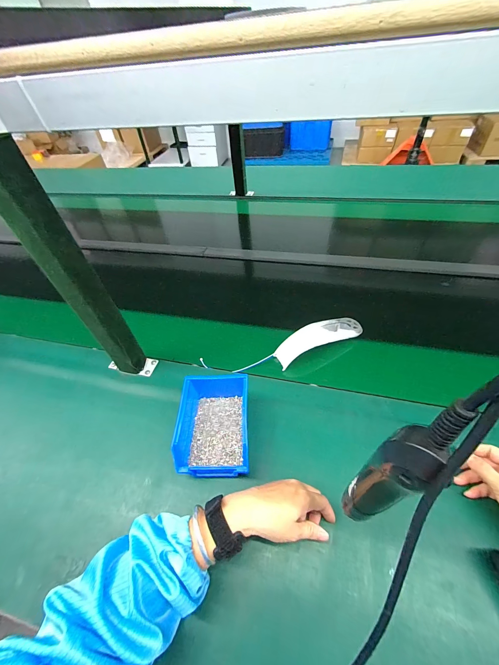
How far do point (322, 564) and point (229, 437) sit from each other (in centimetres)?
19.8

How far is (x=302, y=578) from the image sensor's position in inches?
12.81

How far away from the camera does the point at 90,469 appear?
0.432 meters

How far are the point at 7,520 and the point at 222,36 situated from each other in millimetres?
633

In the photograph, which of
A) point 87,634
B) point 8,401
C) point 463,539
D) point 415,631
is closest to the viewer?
point 87,634

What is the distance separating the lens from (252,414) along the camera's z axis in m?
0.473

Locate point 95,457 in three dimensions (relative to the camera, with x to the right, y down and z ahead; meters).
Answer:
(-0.256, 0.209, 0.443)

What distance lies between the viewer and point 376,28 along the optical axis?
173mm

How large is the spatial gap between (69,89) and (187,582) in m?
0.489

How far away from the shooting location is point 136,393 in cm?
51.8

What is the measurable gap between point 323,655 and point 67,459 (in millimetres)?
437

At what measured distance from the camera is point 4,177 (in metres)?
0.286

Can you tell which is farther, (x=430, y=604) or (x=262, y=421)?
(x=262, y=421)

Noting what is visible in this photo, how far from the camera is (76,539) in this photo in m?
0.370

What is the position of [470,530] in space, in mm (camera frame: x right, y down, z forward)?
(283, 254, 340)

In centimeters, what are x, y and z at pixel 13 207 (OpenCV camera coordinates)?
(-26.7, -14.1, 30.0)

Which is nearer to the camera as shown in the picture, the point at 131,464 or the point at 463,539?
the point at 463,539

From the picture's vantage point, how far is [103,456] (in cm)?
44.2

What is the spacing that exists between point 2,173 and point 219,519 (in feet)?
1.458

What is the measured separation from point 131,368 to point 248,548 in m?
0.357

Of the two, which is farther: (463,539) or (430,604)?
(463,539)

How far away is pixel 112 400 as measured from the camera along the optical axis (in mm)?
513

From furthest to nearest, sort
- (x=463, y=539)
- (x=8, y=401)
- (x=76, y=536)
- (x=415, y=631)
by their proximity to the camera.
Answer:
(x=8, y=401) → (x=76, y=536) → (x=463, y=539) → (x=415, y=631)
